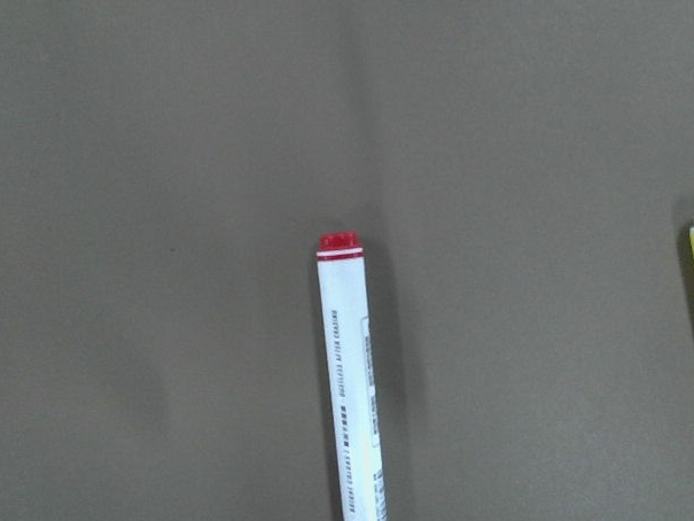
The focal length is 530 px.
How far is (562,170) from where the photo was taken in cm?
18.5

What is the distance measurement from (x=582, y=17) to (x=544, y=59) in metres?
0.019

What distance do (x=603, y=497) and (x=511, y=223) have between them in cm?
10.7

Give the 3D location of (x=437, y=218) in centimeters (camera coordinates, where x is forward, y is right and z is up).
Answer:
(18.6, 3.2, 1.5)

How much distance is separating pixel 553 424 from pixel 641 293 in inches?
2.22

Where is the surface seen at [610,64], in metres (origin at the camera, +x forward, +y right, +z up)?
(0.183, 0.091, 0.067)

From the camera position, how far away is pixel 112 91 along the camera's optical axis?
0.182 metres

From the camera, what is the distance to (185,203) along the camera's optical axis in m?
0.184

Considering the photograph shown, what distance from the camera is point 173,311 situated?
0.187 metres

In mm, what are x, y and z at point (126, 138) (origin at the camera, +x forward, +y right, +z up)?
(183, -75, 42)

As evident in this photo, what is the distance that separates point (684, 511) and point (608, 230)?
0.355 ft

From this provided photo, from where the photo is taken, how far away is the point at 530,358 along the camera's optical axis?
0.189m

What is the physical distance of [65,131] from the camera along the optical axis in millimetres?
182

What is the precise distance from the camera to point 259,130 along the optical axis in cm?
18.3

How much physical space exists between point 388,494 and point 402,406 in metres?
0.033

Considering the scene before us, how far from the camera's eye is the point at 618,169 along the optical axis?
0.185m

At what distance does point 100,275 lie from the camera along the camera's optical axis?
0.609 ft

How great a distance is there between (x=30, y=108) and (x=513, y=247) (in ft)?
0.565
